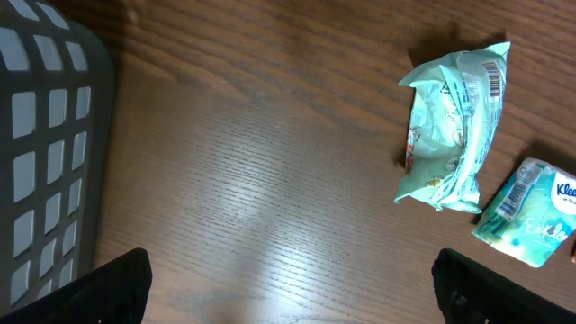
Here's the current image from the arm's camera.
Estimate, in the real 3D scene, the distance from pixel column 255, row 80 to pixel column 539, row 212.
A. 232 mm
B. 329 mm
A
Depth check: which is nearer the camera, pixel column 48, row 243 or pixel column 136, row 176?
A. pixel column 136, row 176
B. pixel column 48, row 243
B
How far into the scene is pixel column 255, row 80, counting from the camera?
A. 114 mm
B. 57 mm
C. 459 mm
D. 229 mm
D
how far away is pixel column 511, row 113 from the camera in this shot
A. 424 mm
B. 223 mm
B
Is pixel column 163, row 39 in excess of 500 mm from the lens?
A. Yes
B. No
B
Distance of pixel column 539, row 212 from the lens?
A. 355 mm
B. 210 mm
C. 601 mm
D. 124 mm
B
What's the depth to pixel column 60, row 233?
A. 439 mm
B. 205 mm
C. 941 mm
B
